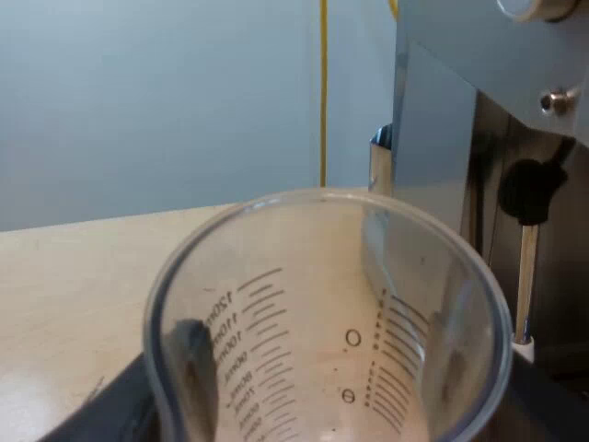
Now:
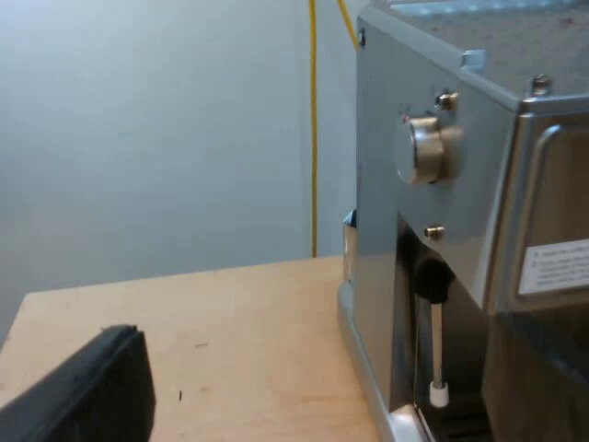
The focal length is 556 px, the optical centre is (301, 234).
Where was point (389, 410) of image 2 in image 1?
hidden
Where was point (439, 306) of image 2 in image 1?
[534, 228]
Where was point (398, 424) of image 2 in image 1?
hidden
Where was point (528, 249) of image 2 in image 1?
out of view
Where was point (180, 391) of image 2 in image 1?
hidden
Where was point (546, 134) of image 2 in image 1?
out of view
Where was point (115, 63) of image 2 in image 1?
out of view
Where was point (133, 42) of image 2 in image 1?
out of view
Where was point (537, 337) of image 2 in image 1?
on the gripper
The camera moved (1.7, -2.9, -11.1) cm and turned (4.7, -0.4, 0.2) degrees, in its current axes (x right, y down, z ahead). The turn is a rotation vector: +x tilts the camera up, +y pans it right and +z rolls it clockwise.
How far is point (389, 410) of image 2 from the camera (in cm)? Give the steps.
Same point in image 1: hidden, so can't triangulate
Depth ≈ 42.7 cm
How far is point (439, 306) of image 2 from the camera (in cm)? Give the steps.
Same point in image 1: (534, 228)
Lens distortion: small
With the camera's turn undone = (534, 228) rotated by (-4.7, 0.4, -0.2) degrees = (539, 273)
Parallax in x = 539 - 439 = 100 px
Pixels from centre = 539 - 301 = 238 px
Depth = (focal length · move right - pixels from centre · move ahead) / parallax = (556 · 1.7 - 238 · (-11.1)) / 100 = (945.2 - (-2641.8)) / 100 = 3587 / 100 = 35.9 cm
